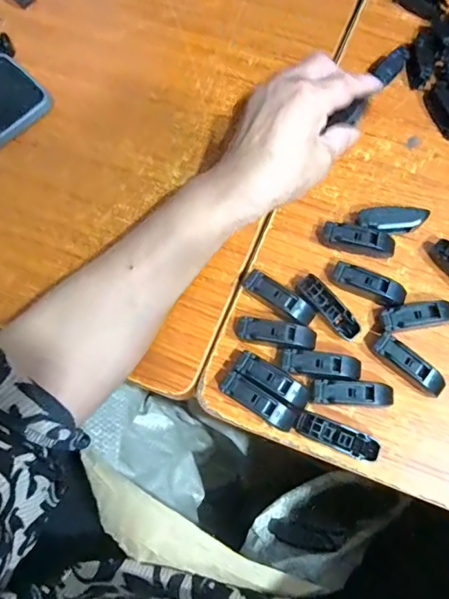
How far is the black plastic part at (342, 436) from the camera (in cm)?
30.7
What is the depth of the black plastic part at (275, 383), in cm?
31.8
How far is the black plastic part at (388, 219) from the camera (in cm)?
35.8
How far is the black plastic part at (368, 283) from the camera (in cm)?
34.0
